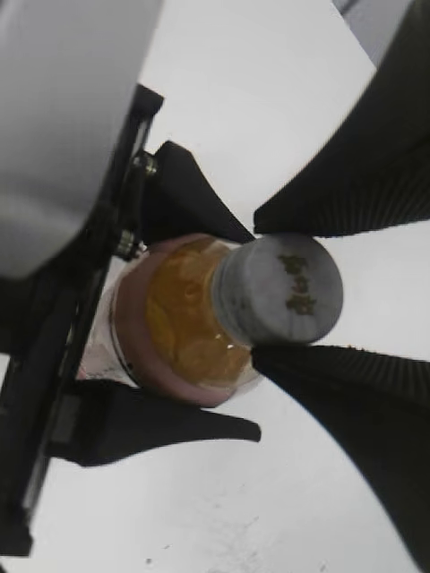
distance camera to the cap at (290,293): 10 cm
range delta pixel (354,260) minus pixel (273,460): 7 cm
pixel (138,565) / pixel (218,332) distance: 23 cm
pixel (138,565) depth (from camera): 27 cm
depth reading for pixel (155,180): 14 cm
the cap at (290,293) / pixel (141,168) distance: 7 cm
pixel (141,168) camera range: 13 cm
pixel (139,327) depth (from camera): 13 cm
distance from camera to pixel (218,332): 11 cm
